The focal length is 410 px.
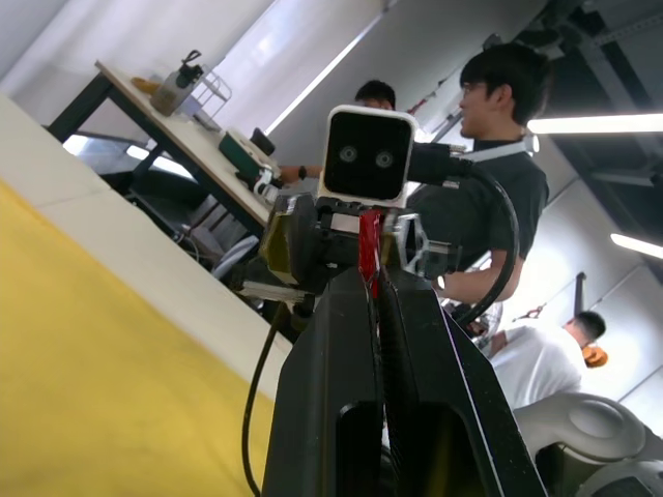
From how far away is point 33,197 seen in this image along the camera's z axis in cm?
49.4

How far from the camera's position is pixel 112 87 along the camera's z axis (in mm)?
1132

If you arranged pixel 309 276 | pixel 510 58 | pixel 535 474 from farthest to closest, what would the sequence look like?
pixel 510 58, pixel 309 276, pixel 535 474

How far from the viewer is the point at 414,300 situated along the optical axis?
0.248 feet

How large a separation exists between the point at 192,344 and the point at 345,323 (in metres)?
0.465

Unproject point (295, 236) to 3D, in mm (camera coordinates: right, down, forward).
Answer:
(-13, -4, 144)

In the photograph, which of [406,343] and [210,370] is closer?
[406,343]

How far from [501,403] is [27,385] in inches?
13.28

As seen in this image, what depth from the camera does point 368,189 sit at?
216 mm

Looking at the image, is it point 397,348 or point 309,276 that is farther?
point 309,276

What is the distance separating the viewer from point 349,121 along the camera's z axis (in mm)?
206

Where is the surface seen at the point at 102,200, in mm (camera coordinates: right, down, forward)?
(-359, -74, 626)

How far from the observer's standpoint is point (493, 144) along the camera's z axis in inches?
39.90

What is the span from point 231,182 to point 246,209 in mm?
132

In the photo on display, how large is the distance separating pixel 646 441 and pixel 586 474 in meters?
0.047

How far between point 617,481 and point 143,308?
1.524ft

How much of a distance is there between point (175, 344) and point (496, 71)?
937 mm

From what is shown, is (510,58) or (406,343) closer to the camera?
(406,343)

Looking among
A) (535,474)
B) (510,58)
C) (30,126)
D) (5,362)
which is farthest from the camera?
(510,58)

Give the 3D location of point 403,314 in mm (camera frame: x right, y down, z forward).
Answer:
(12, 12, 72)

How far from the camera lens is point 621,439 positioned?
290mm

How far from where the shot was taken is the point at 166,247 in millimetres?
675

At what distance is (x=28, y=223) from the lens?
42.4 cm
